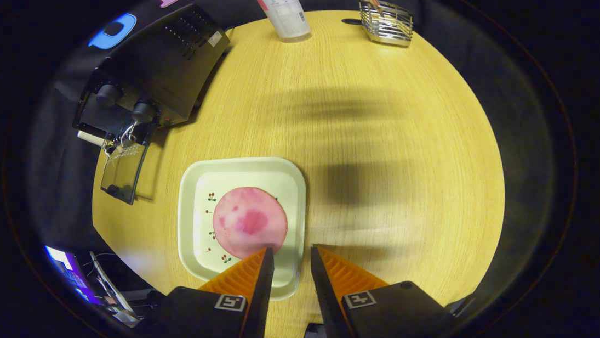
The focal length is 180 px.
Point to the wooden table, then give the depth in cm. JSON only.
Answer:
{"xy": [398, 138], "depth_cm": 16.4}

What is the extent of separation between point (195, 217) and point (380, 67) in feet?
1.10

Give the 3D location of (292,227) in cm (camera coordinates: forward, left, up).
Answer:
(16.3, 0.6, -6.4)

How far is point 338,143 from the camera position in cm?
17.7

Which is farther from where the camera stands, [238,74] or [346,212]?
[238,74]

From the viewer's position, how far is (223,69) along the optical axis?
262mm

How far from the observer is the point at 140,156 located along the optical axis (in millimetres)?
259

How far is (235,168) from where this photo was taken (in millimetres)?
188

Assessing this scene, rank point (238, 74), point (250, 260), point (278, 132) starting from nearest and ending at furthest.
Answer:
1. point (250, 260)
2. point (278, 132)
3. point (238, 74)

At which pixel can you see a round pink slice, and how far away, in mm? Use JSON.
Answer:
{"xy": [249, 220], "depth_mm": 170}

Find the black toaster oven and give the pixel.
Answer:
(163,61)

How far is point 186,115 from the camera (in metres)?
0.22

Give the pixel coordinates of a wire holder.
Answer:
(386, 22)

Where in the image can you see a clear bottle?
[281,9]

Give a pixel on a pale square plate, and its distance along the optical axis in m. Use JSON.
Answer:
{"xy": [190, 193], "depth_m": 0.194}

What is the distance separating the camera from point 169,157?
0.780ft

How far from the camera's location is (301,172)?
17.7cm

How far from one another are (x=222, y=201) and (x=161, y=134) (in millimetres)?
224

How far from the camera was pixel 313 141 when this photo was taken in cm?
18.3

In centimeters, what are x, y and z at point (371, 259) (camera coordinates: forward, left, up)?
(14.0, -6.9, -9.6)

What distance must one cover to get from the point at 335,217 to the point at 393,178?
70 mm

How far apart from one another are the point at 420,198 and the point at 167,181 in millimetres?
334

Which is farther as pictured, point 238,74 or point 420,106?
point 238,74
